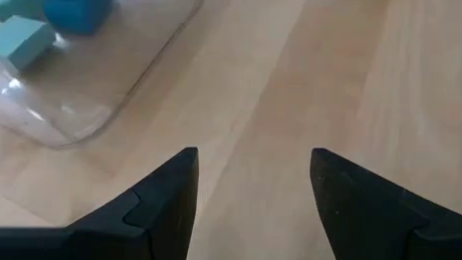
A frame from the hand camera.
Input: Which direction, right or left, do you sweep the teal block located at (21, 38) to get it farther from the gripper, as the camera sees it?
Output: left
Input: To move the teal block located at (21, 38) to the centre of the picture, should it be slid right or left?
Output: right
